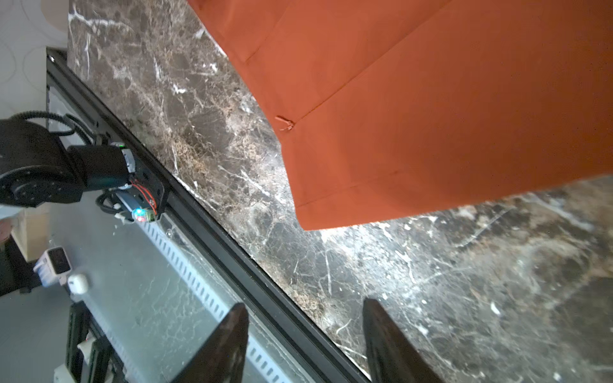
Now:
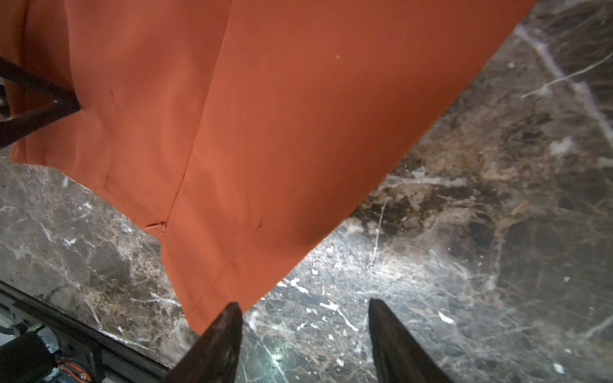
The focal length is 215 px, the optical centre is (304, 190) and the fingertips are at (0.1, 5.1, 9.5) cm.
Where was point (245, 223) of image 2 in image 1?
[383, 164]
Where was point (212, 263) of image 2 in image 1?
[337, 179]
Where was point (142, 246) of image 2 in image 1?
[253, 130]
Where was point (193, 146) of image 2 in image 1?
[362, 71]
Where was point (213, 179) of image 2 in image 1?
[368, 112]
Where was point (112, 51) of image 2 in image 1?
out of view
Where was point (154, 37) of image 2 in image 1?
out of view
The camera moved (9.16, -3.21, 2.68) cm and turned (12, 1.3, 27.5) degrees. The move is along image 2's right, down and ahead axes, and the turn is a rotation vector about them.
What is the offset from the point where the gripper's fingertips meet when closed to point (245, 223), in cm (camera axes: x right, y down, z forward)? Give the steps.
Same point in image 1: (383, 164)
Lens distortion: small
Corrected for the turn = (383, 164) rotated by (-12, -1.3, -27.5) degrees = (366, 176)
Shift in x = 366 − 245 = 121 px
Pixels from centre = 366 − 304 = 62 px
Depth = (focal length × move right − pixels from centre × move ahead) / shift = (215 × 9.16 − 62 × 2.68) / 121 = (1969.4 − 166.16) / 121 = 1803.24 / 121 = 14.9 cm
Right of the camera ≈ -4.1 cm
Down from the camera ≈ 2.1 cm
From the fingertips = (right, down, depth) − fingertips = (-4.1, 2.1, 14.9) − (0.1, 5.1, 9.5) = (-4.2, -3.0, 5.4) cm
If I closed now, would that point be between the fingertips? no
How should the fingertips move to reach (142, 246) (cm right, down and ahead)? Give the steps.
Same point in image 1: (253, 130)
Lens distortion: small
Corrected for the turn = (253, 130) rotated by (-12, -1.3, -27.5) degrees = (238, 205)
Shift in x = 238 − 142 = 96 px
Pixels from centre = 238 − 304 = -66 px
Depth = (focal length × move right − pixels from centre × move ahead) / shift = (215 × 9.16 − (-66) × 2.68) / 96 = (1969.4 − (-176.88)) / 96 = 2146.28 / 96 = 22.4 cm
Right of the camera ≈ -17.0 cm
Down from the camera ≈ 5.5 cm
From the fingertips = (right, down, depth) − fingertips = (-17.0, 5.5, 22.4) − (0.1, 5.1, 9.5) = (-17.1, 0.4, 12.9) cm
If I closed now, would that point be between the fingertips? no
